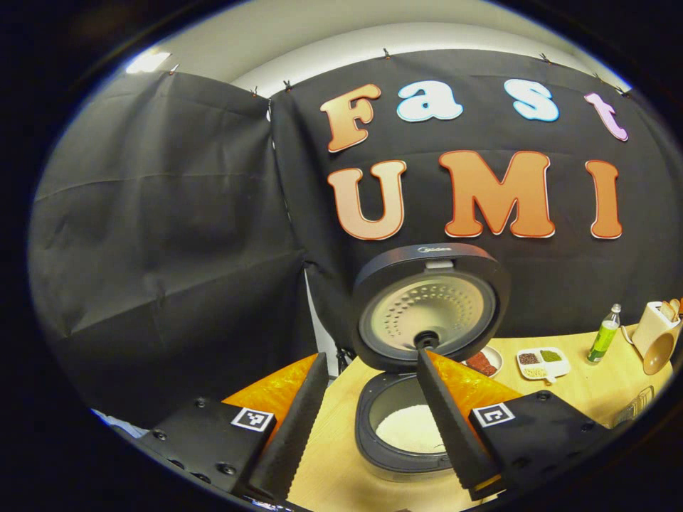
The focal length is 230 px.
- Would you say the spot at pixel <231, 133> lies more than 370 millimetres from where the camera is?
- Yes.
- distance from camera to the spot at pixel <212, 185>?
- About 688 millimetres.
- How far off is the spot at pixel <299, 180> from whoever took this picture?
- About 986 millimetres.
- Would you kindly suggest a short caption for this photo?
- Gripper reaching towards an open rice cooker
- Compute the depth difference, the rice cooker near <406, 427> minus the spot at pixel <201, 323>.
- About -308 millimetres.
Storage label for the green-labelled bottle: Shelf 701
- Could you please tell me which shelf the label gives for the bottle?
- Shelf 701
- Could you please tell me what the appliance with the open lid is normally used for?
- It is normally used for cooking rice.
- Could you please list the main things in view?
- Rice cooker, bottle, dishes of food, wall letters, black curtain, gripper fingers
